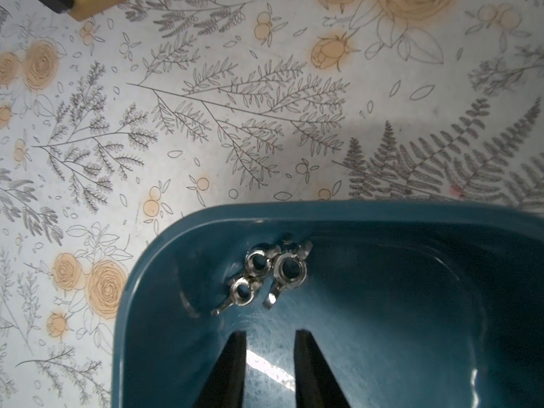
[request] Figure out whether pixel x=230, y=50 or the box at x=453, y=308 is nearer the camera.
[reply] The box at x=453, y=308 is closer.
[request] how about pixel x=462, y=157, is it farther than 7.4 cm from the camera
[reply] Yes.
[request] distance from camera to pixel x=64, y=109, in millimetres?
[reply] I'd say 193 mm.
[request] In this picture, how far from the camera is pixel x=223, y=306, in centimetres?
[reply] About 14.2 cm.
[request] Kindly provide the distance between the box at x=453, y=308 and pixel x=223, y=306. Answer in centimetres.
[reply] I'd say 11.9 cm.
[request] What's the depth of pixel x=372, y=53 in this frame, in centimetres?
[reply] Close to 13.9 cm.
